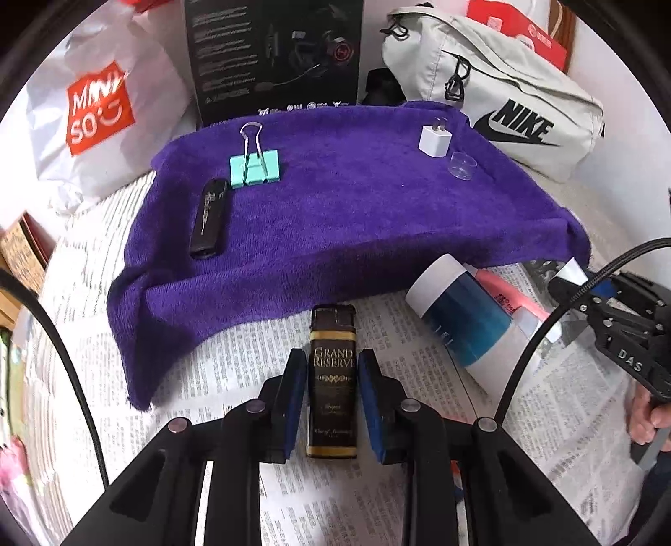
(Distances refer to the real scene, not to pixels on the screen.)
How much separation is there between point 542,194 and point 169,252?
30.8 centimetres

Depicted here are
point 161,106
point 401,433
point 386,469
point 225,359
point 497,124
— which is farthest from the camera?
point 497,124

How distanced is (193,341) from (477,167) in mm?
304

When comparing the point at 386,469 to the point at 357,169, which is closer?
the point at 386,469

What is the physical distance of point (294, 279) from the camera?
4.54 inches

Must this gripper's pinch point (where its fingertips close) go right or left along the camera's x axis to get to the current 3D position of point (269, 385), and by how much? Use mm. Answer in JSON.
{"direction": "left", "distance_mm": 24}

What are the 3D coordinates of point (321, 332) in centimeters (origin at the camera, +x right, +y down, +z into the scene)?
(-0.5, 1.9, 12.4)

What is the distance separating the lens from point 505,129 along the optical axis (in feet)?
0.75

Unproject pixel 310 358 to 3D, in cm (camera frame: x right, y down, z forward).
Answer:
(-1.0, 3.1, 11.8)

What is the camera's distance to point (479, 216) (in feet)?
0.60

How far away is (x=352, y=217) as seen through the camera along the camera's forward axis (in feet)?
0.57

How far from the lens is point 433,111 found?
24.1cm

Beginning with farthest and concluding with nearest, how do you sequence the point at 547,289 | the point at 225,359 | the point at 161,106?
1. the point at 161,106
2. the point at 547,289
3. the point at 225,359

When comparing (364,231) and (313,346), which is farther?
(364,231)

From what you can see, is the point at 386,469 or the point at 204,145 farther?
the point at 204,145

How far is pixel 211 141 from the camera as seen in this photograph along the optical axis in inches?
8.14

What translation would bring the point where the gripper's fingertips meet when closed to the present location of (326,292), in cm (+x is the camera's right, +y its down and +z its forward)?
(-0.2, -3.4, -0.1)

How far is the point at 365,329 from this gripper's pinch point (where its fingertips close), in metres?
0.02

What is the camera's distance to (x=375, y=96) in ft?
1.02

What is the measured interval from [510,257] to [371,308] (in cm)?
11.2

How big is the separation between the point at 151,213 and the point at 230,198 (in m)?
0.07

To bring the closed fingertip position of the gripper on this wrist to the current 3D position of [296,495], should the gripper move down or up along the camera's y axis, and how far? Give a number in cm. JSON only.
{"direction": "down", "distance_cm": 5.8}

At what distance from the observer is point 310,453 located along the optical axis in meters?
0.10

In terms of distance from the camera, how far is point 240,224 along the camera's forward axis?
0.17 metres

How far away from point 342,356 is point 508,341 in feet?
0.27

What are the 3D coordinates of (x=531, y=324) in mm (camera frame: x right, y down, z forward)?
(115, 19, 114)

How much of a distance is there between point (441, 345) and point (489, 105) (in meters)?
0.30
